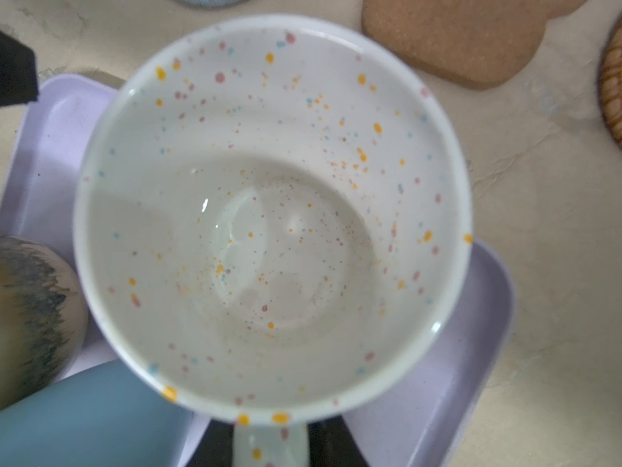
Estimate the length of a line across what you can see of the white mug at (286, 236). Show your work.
True span ≈ 8.8 cm
Edges: (128, 82), (415, 362)
Span in the image = √((415 - 128)² + (362 - 82)²) = 401 px
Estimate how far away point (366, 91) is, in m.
0.074
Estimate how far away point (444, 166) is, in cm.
6.3
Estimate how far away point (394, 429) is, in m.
0.152
